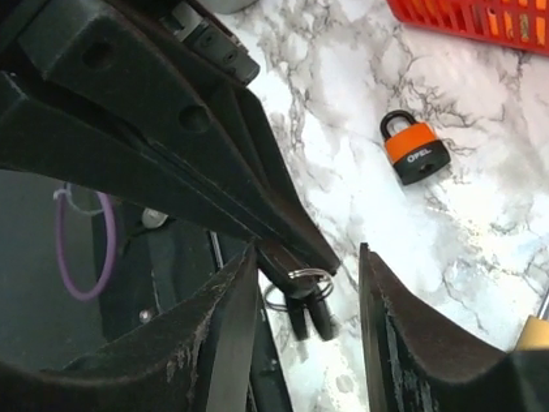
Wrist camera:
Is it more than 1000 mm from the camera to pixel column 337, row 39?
no
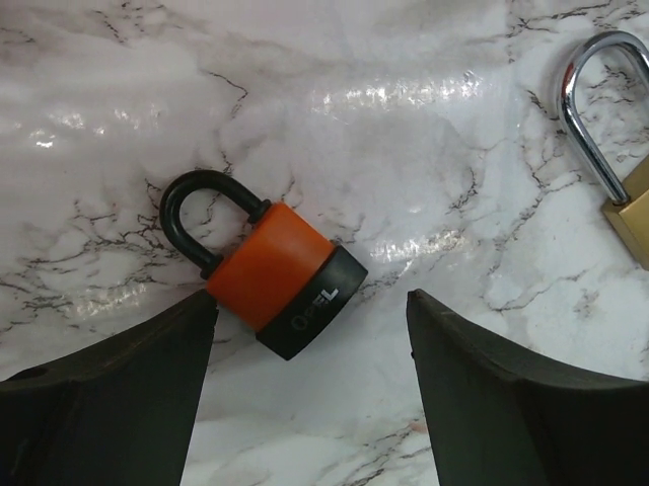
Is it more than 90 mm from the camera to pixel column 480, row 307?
yes
